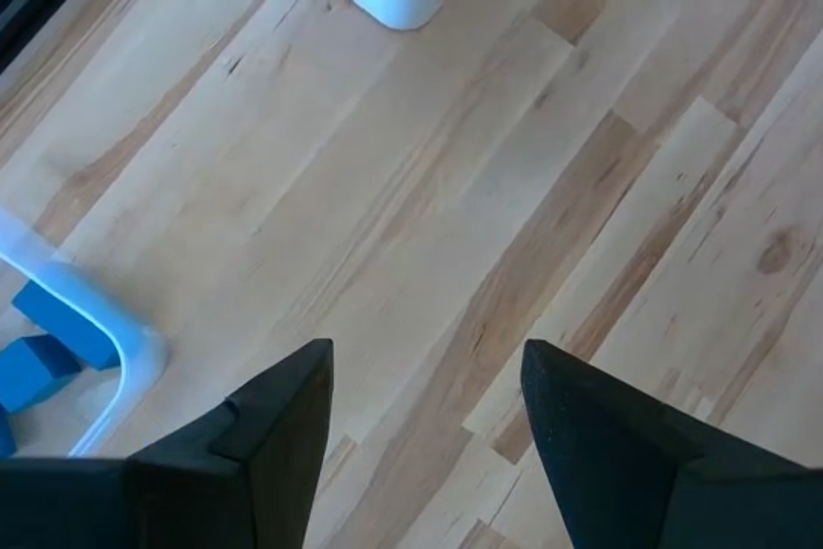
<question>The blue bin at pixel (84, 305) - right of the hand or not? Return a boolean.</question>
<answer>false</answer>
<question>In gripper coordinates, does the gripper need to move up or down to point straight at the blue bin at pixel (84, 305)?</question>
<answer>down</answer>
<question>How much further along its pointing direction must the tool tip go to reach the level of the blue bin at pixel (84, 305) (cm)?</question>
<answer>~12.7 cm</answer>
